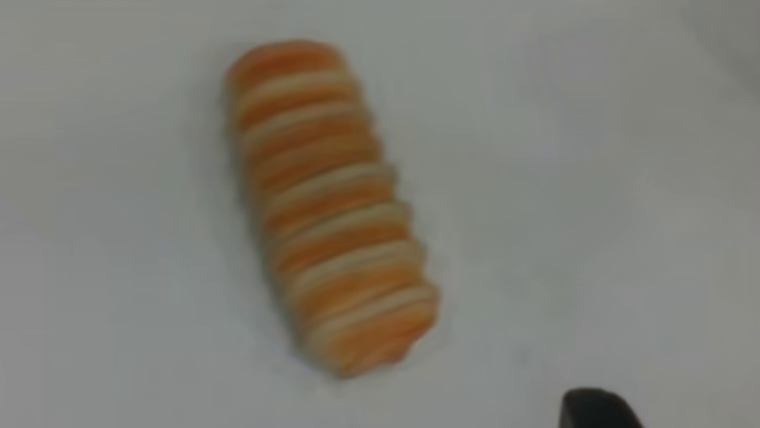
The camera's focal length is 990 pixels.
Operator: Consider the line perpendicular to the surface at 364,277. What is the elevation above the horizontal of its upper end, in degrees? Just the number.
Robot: 83
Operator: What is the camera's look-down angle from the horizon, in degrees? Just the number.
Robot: 66
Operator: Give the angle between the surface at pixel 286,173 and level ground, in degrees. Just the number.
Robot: 26
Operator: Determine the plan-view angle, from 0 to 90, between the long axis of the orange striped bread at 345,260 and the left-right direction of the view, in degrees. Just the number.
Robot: 71
